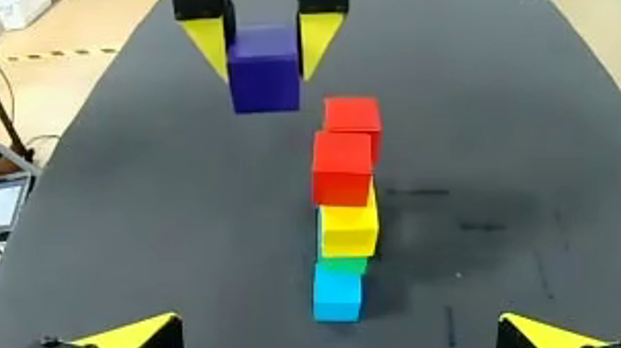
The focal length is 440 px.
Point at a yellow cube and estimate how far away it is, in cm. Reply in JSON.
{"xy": [349, 230], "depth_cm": 23.5}
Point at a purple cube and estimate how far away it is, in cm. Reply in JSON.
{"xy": [263, 60], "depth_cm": 17.6}
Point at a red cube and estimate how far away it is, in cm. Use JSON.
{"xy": [339, 164], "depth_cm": 22.6}
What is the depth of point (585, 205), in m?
0.367
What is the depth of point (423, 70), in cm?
49.9
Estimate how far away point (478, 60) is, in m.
0.524
